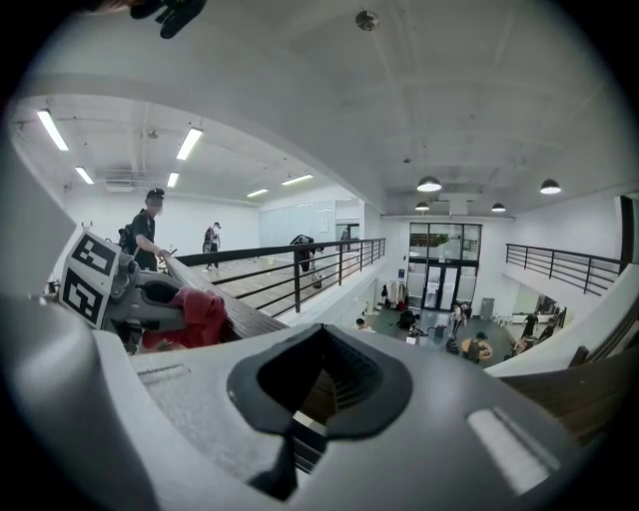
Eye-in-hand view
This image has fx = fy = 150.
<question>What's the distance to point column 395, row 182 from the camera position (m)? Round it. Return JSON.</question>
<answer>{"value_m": 5.2}</answer>
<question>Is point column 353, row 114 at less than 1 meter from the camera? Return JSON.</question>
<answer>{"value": false}</answer>
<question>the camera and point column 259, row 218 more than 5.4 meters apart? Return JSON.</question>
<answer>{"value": true}</answer>
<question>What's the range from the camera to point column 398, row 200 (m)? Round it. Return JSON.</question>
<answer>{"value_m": 6.3}</answer>
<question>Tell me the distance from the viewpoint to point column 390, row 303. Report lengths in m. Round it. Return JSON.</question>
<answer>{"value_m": 6.8}</answer>
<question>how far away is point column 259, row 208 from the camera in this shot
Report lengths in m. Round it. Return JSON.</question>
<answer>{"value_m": 6.9}</answer>
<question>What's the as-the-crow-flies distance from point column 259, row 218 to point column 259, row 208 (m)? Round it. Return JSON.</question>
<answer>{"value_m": 0.5}</answer>
